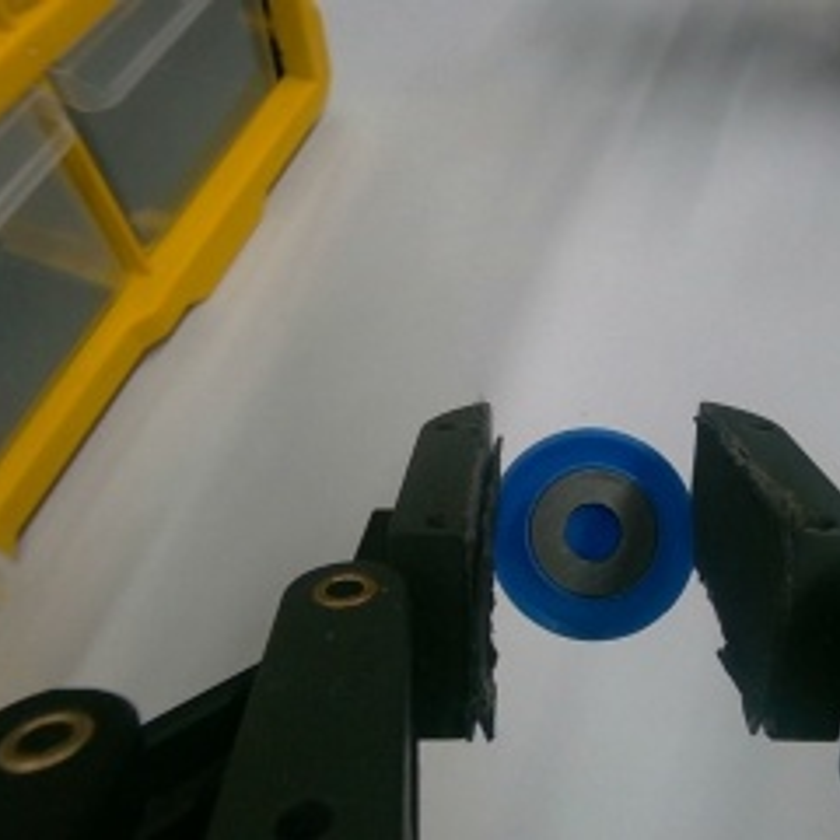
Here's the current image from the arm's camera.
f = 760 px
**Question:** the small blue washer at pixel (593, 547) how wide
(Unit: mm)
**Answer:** I'd say 22 millimeters.

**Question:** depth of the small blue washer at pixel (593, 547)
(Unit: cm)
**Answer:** The small blue washer at pixel (593, 547) sits about 8.9 centimeters away.

